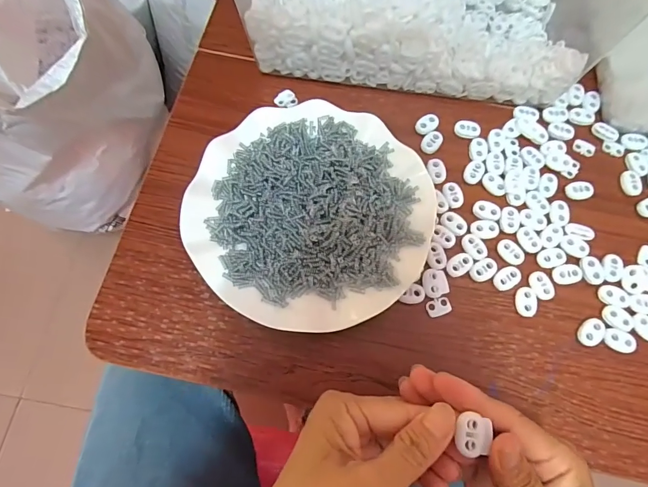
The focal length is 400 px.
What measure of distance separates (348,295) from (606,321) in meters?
0.198

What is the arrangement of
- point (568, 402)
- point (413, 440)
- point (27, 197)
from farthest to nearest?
point (27, 197) → point (568, 402) → point (413, 440)

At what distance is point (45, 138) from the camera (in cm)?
49.8

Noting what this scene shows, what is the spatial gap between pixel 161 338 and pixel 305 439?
0.146 metres

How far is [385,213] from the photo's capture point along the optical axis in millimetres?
311

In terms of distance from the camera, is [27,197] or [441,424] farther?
[27,197]

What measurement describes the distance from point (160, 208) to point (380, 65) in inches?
8.72

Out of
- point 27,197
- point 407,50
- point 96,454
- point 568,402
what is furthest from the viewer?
point 27,197

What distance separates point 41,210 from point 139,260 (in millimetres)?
462

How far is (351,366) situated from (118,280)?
190mm

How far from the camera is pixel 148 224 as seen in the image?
323 mm

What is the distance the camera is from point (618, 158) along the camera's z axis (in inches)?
13.75

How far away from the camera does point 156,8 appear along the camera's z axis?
0.724 m

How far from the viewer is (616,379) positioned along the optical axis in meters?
0.293

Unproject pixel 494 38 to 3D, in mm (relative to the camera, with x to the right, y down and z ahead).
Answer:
(163, -195, 377)

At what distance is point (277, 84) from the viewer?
372mm

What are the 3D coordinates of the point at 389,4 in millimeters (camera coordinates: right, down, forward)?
(54, -200, 332)

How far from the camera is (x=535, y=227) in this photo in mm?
324

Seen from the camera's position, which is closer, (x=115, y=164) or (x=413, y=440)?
(x=413, y=440)

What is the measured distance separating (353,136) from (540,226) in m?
0.170

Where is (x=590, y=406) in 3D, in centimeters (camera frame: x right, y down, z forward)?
(19.2, 11.8, 28.6)

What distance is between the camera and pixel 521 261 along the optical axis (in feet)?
1.033

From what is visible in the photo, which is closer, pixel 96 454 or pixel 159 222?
pixel 159 222
